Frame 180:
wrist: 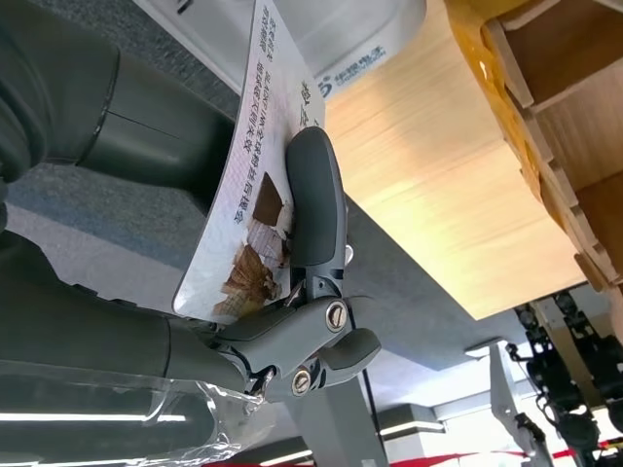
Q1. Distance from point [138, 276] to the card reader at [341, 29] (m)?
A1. 1.74

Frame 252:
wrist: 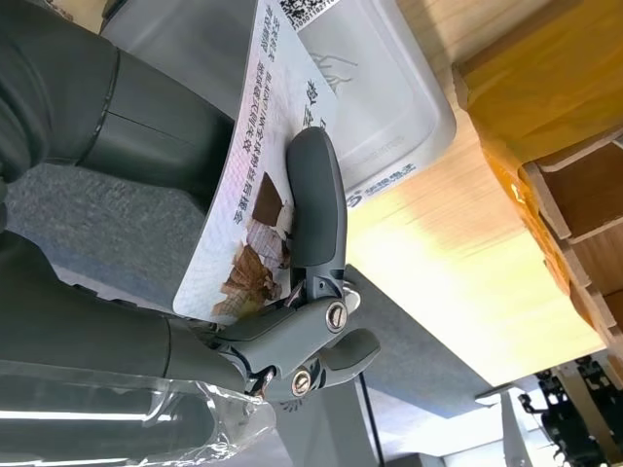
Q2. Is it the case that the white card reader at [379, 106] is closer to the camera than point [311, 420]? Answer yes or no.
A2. yes

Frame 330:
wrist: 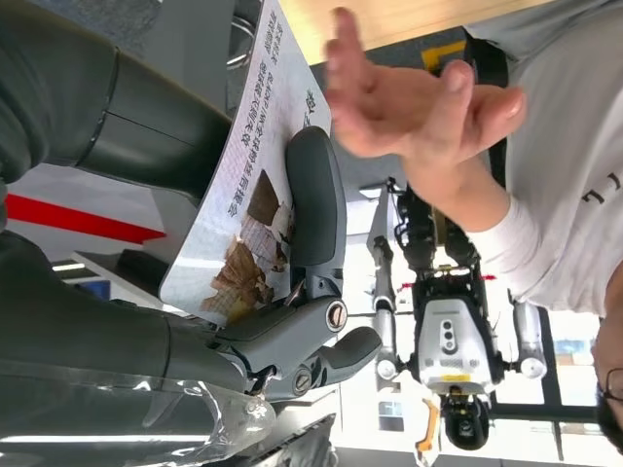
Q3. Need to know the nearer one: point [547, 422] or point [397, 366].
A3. point [397, 366]

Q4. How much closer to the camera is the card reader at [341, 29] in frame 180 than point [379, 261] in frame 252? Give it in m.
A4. 0.12

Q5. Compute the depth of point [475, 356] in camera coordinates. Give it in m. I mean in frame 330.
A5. 1.62

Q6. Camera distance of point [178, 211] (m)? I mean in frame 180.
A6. 1.43

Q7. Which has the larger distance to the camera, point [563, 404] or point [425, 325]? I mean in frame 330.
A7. point [563, 404]

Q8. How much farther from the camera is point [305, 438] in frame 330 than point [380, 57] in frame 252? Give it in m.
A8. 2.82

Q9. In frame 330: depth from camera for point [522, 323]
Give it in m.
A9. 1.63

